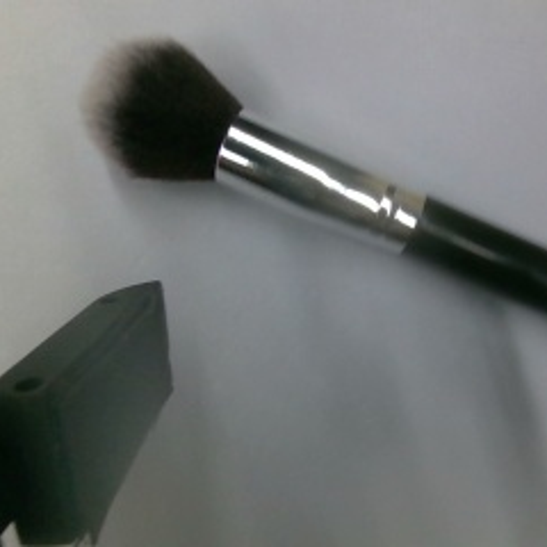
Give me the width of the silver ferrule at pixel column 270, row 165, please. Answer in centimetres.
1.4
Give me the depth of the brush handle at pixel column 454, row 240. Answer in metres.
0.124
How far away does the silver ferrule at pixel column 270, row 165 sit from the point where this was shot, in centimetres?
12.0
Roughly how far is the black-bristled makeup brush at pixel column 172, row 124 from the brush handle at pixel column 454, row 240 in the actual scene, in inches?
2.9
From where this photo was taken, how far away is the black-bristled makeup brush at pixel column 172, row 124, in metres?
0.114
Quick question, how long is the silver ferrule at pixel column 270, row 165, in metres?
0.051
